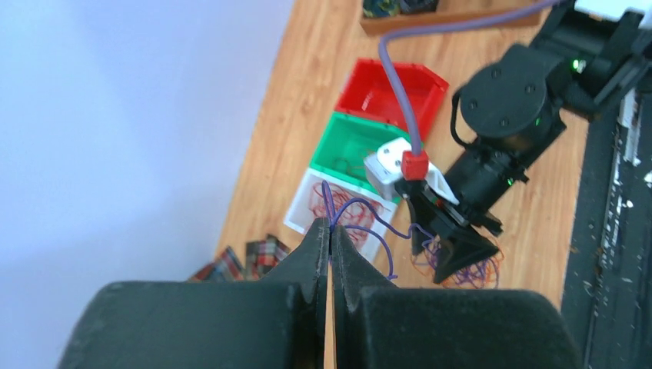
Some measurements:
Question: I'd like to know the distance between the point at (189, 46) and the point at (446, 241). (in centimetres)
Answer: 65.7 centimetres or so.

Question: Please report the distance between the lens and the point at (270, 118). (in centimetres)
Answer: The camera is 85.0 centimetres from the point at (270, 118).

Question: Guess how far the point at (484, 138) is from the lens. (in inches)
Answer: 9.7 inches.

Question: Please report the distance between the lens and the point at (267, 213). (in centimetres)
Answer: About 77.3 centimetres.

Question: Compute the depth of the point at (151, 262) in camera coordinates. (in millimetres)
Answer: About 689 millimetres from the camera.

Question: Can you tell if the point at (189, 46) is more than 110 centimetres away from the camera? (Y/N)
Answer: N

